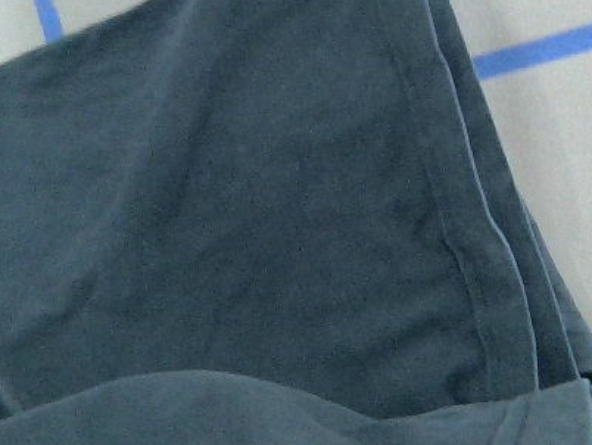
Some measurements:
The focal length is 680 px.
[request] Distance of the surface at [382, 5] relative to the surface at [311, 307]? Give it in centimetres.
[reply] Around 12.8 centimeters.
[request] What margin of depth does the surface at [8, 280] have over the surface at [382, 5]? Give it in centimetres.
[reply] Roughly 4.3 centimeters farther from the camera.
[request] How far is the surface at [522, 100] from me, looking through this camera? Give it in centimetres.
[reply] Its depth is about 27.7 centimeters.
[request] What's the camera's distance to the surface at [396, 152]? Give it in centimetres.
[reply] 28.2 centimeters.
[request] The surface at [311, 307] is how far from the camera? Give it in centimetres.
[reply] I'd say 29.4 centimeters.
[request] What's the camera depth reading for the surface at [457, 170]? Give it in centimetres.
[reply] About 27.5 centimeters from the camera.
